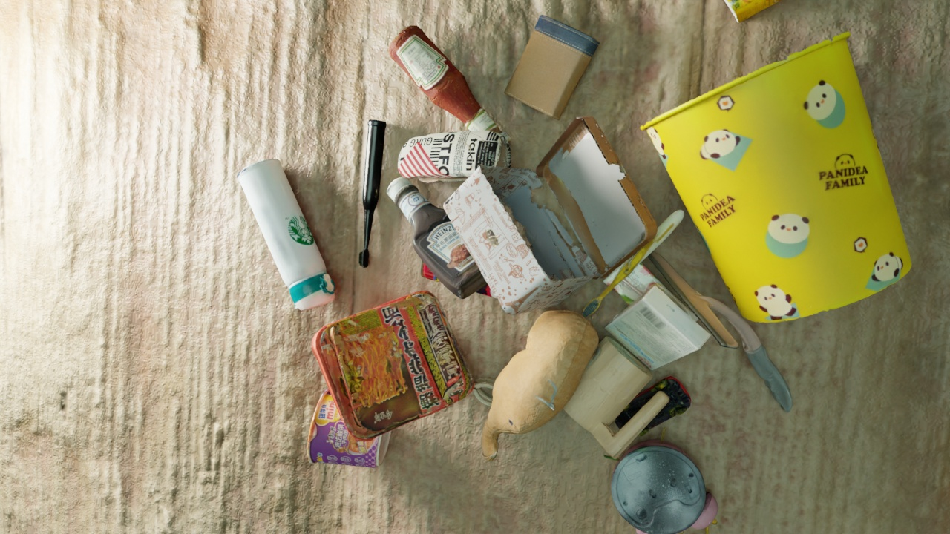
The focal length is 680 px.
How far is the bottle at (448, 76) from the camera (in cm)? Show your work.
Opposite edges: (404, 28), (507, 139)
Actual size across the view ~ 20.6 cm
Size in pixels = sqrt((507 - 404)**2 + (139 - 28)**2) = 151 px
Depth = focal length * actual size / size in pixels = 680 * 20.6 / 151 = 92.8 cm
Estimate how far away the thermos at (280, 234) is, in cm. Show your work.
Opposite edges: (256, 162), (320, 306)
Actual size across the view ~ 23.1 cm
Size in pixels = sqrt((320 - 256)**2 + (306 - 162)**2) = 158 px
Depth = focal length * actual size / size in pixels = 680 * 23.1 / 158 = 99.4 cm
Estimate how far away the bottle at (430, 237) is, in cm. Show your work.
Opposite edges: (398, 177), (469, 295)
Actual size across the view ~ 18.6 cm
Size in pixels = sqrt((469 - 398)**2 + (295 - 177)**2) = 138 px
Depth = focal length * actual size / size in pixels = 680 * 18.6 / 138 = 91.7 cm
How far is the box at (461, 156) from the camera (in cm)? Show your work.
Opposite edges: (397, 161), (511, 153)
Actual size across the view ~ 15.5 cm
Size in pixels = sqrt((511 - 397)**2 + (161 - 153)**2) = 114 px
Depth = focal length * actual size / size in pixels = 680 * 15.5 / 114 = 92.5 cm
